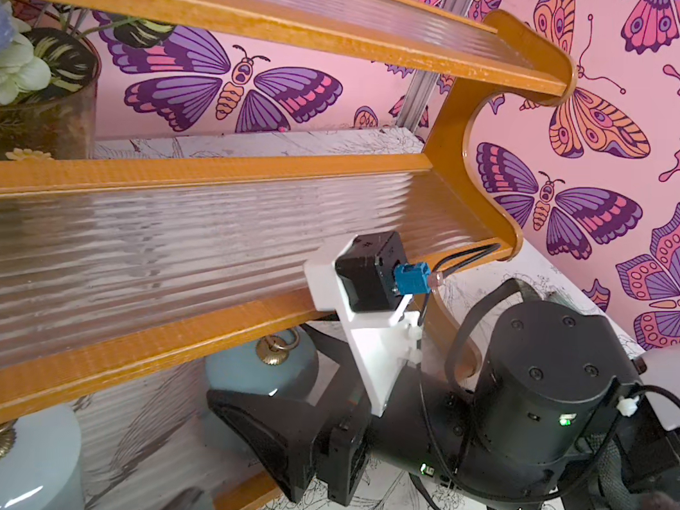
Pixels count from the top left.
What's the distance from my viewpoint to pixel (451, 474)?

Pixel (451, 474) sits about 0.227m away.

What's the distance from my viewpoint to pixel (652, 113)?

Pixel (652, 113) sits about 0.583m away.

What's the distance from my viewpoint to pixel (339, 433)?

Pixel (339, 433) sits about 0.236m away.

What's the distance from my viewpoint to pixel (95, 52)?

Pixel (95, 52) sits about 0.388m away.

What's the distance from my viewpoint to pixel (326, 450)?

Pixel (326, 450) sits about 0.240m away.

What's the distance from my viewpoint to pixel (15, 394)?

Pixel (15, 394) sits about 0.183m away.

what is distance of pixel (225, 195) to the camera

About 0.314m.

